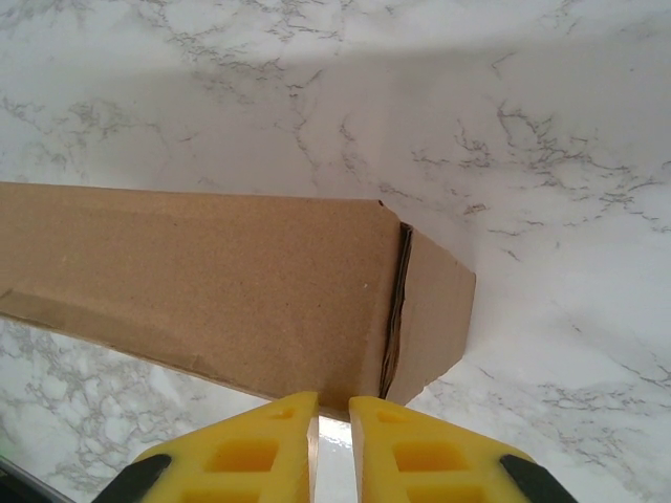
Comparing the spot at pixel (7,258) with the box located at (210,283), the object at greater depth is the spot at pixel (7,258).
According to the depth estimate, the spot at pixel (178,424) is 33 centimeters from the camera.
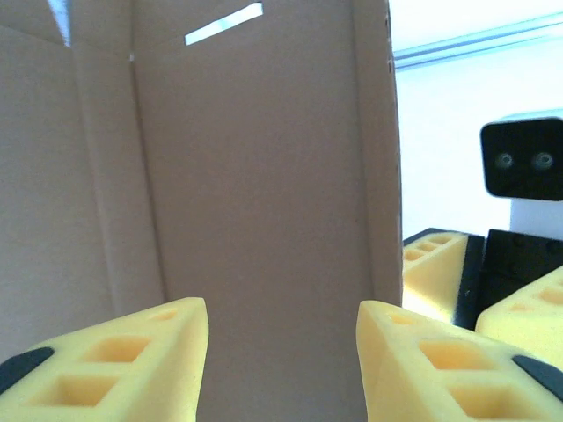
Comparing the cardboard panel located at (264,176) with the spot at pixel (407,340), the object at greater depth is the cardboard panel located at (264,176).
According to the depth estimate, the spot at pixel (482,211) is 66 centimeters from the camera.
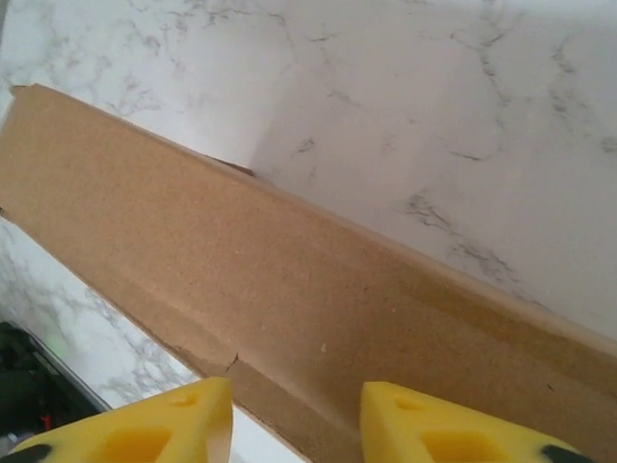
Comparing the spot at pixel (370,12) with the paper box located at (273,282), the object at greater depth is the spot at pixel (370,12).
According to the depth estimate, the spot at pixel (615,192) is 21 centimeters from the camera.
